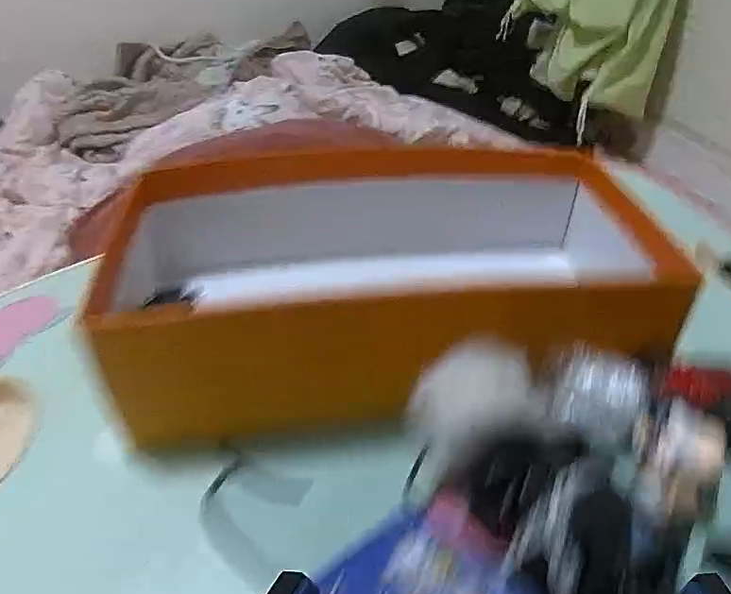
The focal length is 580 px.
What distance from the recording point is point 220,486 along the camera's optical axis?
0.215 meters

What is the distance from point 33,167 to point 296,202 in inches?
31.96

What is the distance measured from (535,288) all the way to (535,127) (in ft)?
3.645

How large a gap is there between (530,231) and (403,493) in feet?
0.598

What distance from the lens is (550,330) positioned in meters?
0.211

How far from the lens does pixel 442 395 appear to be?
19.7 centimetres

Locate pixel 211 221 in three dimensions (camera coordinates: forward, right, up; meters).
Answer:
(0.301, -0.082, 0.042)

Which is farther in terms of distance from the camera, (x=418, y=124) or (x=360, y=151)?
(x=418, y=124)

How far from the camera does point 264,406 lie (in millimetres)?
219

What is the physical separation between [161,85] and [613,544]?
116.1 centimetres

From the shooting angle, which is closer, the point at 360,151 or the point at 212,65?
the point at 360,151

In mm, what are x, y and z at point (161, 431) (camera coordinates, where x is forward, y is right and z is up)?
(220, -84, -49)

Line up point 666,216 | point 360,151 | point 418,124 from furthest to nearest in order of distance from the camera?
point 418,124 > point 666,216 > point 360,151

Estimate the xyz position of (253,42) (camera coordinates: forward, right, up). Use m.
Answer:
(1.235, -0.277, 0.592)

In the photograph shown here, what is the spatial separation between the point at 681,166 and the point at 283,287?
40.84 inches

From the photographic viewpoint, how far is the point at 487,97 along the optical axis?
1.280 metres

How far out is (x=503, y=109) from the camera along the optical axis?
4.164 feet

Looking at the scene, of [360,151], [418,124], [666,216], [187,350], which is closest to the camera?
[187,350]

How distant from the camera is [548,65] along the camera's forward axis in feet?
3.805

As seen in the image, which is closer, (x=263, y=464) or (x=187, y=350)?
(x=187, y=350)

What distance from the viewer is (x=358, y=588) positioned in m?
0.154

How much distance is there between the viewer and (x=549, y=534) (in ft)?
0.486

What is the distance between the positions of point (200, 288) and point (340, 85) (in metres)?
0.892
